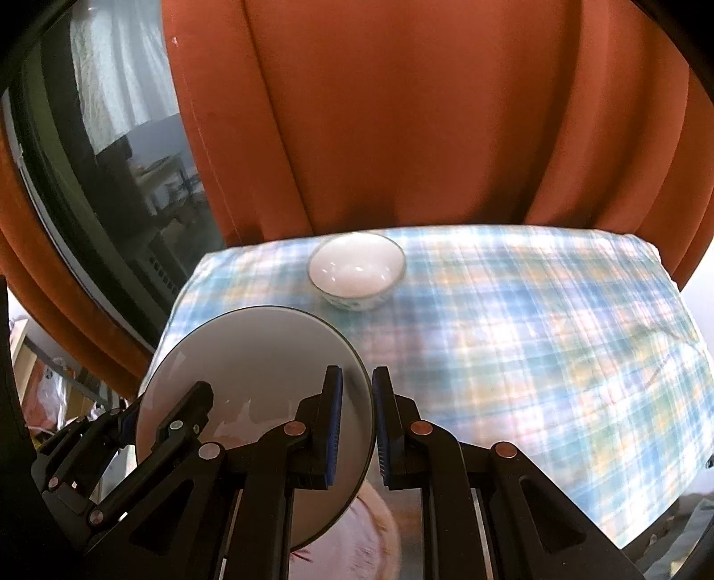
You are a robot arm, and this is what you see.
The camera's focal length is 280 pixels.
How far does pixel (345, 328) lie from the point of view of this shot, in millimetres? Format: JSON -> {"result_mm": 366}
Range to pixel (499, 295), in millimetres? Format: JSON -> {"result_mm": 378}
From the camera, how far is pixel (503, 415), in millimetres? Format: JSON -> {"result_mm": 267}
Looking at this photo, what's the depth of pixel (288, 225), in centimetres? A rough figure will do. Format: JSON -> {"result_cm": 48}
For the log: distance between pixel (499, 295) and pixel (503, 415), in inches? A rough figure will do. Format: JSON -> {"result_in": 7}
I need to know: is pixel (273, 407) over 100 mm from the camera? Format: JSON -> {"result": true}
